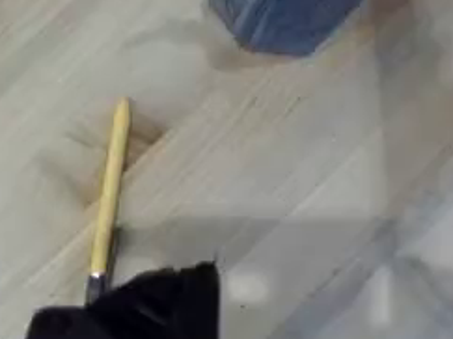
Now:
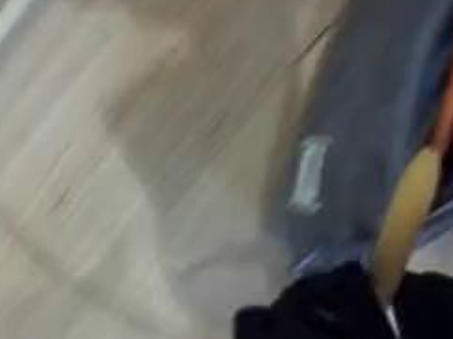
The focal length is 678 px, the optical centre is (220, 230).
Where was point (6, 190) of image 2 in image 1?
out of view
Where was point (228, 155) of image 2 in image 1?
out of view
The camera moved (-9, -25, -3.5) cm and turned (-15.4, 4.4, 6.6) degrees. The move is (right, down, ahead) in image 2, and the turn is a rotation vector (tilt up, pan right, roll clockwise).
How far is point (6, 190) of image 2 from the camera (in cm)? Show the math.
Match in image 1: out of view, so can't triangulate
Depth by eye ≈ 40.4 cm
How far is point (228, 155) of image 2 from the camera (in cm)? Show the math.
Match in image 1: out of view, so can't triangulate
Depth by eye ≈ 40.9 cm
